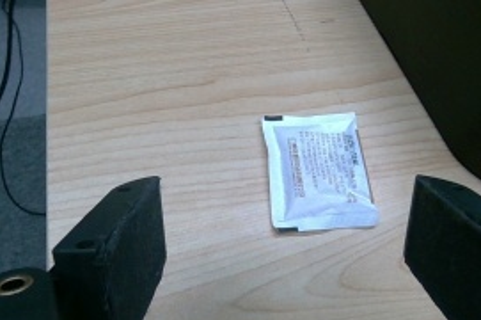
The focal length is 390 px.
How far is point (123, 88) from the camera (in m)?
0.210
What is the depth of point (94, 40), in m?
0.228
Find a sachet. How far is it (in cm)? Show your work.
Position in the image: (320, 169)
Edge pixels: (268, 177), (365, 167)
Size in pixels = √((365 - 268)² + (177 - 167)²) = 98 px
Actual size ≈ 4.7 cm
Distance from the camera = focal length × actual size / size in pixels = 390 × 4.7 / 98 = 18.7 cm
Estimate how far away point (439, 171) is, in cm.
20.1
